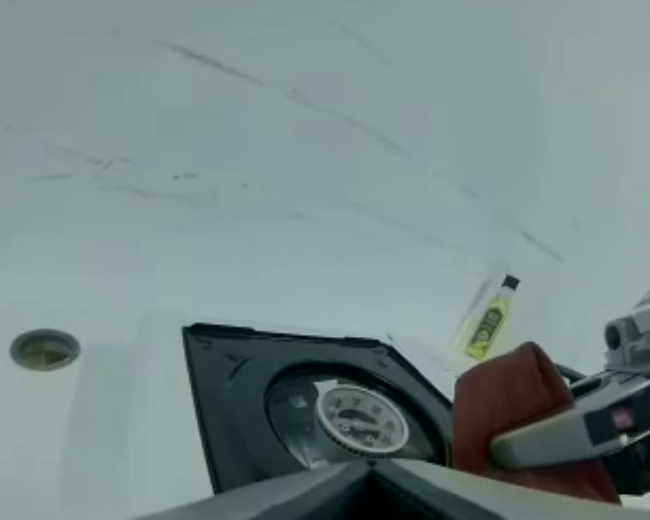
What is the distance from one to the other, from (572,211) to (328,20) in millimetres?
786

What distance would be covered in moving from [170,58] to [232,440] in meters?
0.380

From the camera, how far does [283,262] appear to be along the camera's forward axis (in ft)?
1.498

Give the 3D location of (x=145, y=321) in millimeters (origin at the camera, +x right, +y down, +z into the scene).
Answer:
(-147, 46, 244)

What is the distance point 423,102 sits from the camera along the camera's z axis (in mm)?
461

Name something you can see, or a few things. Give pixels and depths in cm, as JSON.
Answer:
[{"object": "stove", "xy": [296, 404], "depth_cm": 20.1}, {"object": "cloth", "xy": [515, 408], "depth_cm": 16.0}]

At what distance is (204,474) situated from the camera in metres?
0.123

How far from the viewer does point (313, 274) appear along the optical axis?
0.483 m

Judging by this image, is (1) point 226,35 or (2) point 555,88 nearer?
(1) point 226,35

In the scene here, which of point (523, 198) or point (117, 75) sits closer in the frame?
point (117, 75)

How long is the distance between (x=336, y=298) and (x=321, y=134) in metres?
0.248

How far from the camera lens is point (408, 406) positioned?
9.51 inches

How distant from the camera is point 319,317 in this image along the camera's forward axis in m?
0.513

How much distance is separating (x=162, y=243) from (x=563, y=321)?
1.201 meters

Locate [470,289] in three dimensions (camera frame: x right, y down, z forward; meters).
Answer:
(0.319, 0.061, 0.658)

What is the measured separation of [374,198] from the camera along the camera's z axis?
1.591 ft

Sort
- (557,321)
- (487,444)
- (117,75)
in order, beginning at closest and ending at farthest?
1. (487,444)
2. (117,75)
3. (557,321)

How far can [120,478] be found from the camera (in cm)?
17.2
